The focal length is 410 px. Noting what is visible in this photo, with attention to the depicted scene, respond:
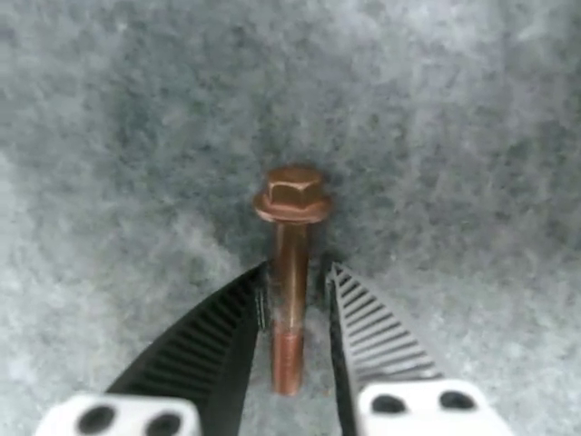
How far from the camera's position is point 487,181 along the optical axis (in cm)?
10.4

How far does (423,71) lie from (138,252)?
9.5 cm

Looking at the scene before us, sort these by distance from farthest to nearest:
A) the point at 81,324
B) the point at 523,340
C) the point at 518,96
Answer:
1. the point at 81,324
2. the point at 523,340
3. the point at 518,96

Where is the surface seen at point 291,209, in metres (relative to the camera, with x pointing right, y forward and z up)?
(0.001, 0.102, 0.003)

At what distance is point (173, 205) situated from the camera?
0.119 meters

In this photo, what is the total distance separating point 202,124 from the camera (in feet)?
0.358

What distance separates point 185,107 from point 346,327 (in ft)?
0.227

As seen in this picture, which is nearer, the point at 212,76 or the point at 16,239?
the point at 212,76

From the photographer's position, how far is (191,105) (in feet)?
0.354

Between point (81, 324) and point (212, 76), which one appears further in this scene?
point (81, 324)

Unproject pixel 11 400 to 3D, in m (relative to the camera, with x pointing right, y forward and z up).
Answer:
(-0.110, 0.161, -0.071)

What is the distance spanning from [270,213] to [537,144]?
0.067 metres

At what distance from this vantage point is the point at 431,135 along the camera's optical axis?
0.334 ft

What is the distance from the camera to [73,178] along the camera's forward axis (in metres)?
0.121

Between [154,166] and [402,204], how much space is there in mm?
69

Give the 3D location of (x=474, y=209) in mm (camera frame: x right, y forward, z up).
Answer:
(48, 107, 3)

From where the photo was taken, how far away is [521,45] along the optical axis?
9.2 centimetres

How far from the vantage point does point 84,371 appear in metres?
0.149

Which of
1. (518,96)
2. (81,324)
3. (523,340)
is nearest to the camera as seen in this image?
(518,96)

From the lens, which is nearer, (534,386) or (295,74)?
(295,74)

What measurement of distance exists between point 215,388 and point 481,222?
7.7 centimetres

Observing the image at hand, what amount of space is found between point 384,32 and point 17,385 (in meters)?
0.177

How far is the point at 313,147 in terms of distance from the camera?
0.351 feet
